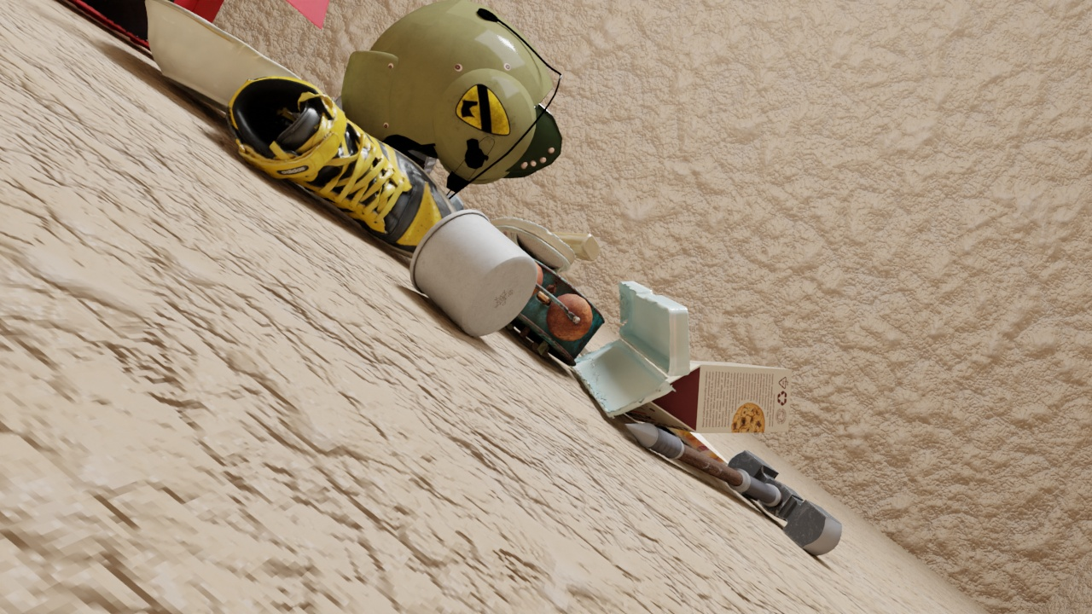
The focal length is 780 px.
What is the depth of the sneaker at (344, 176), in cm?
70.5
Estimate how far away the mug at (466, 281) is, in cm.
64.8
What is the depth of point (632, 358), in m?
0.761
